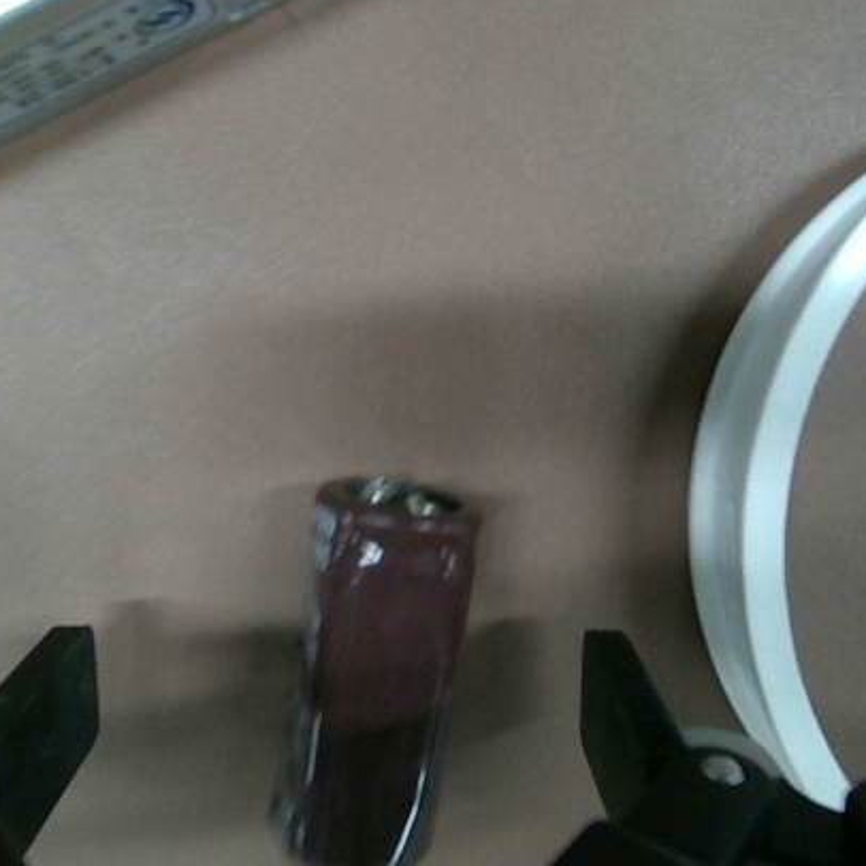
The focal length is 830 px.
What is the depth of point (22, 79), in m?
0.14
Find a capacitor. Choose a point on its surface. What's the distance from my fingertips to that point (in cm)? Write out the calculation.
Where the fingertips would meet: pixel (338, 675), depth ≈ 16.4 cm
Capacitor: pixel (380, 666), depth ≈ 14.2 cm
Forward = object depth − fingertip depth = 14.2 − 16.4 = -2.2 cm
Right of the fingertips ≈ 0.9 cm
Down from the fingertips ≈ -1.0 cm
Total distance = √(forward² + right² + down²) = √((-2.2)² + 0.9² + (-1.0)²) = 2.6 cm
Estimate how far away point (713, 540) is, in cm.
15.0
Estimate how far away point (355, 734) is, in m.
0.14
